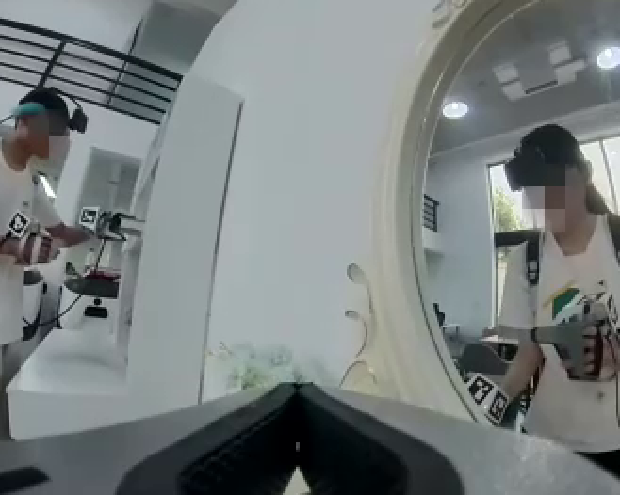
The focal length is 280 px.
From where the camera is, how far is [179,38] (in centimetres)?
354.6

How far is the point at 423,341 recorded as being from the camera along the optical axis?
0.981 feet

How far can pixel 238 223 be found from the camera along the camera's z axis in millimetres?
832

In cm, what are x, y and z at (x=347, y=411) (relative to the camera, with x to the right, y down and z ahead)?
(1.2, 5.3, 8.4)

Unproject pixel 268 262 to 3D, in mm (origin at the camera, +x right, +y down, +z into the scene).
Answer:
(-93, 34, 633)

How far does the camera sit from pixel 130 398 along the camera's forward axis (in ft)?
2.342

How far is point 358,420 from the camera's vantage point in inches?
3.05

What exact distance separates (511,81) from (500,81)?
0.015 m

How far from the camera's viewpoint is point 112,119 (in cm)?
290.1

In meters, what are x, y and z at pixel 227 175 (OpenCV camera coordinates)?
(-0.305, -0.266, 1.006)

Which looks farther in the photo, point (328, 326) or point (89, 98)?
point (89, 98)

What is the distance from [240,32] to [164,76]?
2.842 metres

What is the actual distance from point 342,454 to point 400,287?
0.264m

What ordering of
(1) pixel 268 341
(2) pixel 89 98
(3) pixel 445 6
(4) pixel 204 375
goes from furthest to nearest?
(2) pixel 89 98, (4) pixel 204 375, (1) pixel 268 341, (3) pixel 445 6

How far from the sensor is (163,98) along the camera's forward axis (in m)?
3.480

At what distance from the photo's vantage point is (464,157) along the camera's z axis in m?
0.335

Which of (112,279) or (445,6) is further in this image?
(112,279)

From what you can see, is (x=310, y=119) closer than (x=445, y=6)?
No

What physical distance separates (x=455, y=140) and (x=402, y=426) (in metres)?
0.376

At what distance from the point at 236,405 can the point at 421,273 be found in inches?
11.61

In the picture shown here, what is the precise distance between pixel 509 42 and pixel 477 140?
155 mm

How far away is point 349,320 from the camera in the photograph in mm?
385

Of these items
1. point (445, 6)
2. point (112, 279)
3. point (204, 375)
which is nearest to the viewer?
point (445, 6)
